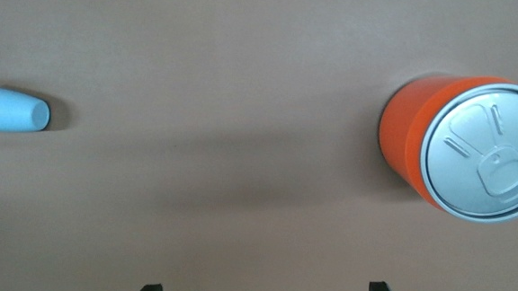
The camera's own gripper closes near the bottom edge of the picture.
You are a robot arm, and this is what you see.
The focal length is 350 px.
(1) The grey lid: still ahead of the fingertips after they advance 15 inches in the direction they face? Answer yes or no.
Solution: no
(2) Relative to the gripper, how far over to the left or right is the grey lid (inches)? Tell me briefly.
Solution: About 9.8 inches right.
(3) how far is the grey lid off the gripper line vertically in the hand cam
(in inches) Tell me briefly.
Solution: Offset is 1.8 inches up.
